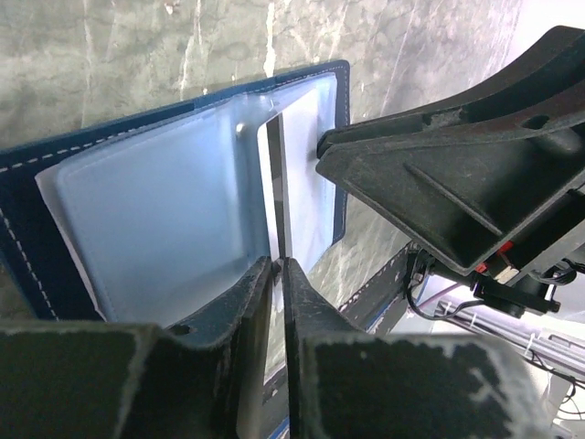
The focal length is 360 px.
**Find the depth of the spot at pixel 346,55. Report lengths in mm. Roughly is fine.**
179 millimeters

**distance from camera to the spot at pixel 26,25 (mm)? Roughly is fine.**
74 millimeters

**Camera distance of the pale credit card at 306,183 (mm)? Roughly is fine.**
166 millimeters

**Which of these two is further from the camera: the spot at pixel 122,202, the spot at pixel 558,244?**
The spot at pixel 558,244

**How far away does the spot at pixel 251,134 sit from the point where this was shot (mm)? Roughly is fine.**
128 millimeters

